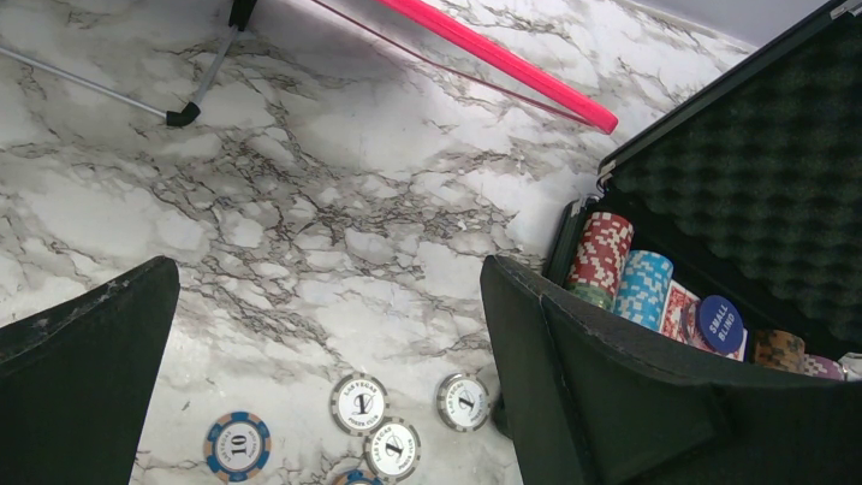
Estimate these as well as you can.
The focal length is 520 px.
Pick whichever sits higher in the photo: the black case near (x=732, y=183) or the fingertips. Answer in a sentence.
In the photo, the black case near (x=732, y=183) appears higher than the fingertips.
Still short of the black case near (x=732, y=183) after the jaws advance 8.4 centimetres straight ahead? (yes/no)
Yes
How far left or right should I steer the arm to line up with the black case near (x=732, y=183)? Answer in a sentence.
The lateral offset of the black case near (x=732, y=183) from the gripper fingertips is 29.6 centimetres right.
